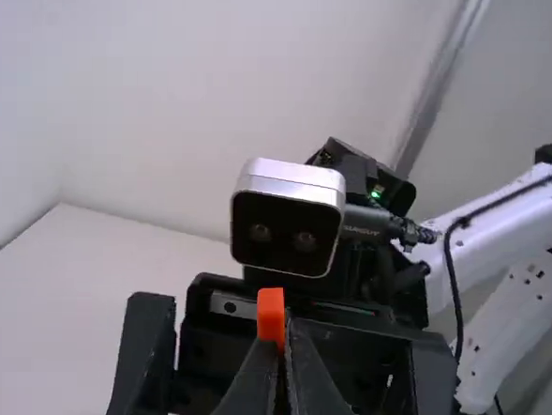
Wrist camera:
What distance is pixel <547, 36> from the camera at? ~77 cm.
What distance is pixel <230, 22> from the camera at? ~78 cm.
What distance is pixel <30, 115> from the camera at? ~72 cm.
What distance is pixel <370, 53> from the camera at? ~81 cm.
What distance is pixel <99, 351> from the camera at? ~56 cm.
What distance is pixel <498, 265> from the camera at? ~31 cm.
